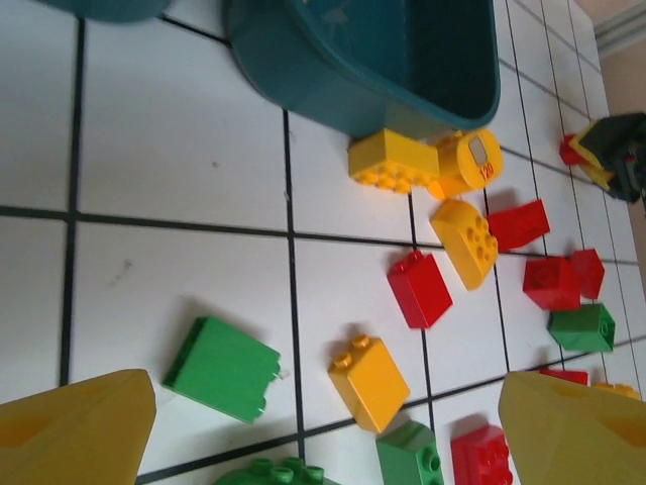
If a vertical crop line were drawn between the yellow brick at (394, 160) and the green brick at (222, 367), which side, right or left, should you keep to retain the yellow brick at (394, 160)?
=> right
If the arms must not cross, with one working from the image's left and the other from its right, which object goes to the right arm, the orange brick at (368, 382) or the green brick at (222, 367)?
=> the orange brick
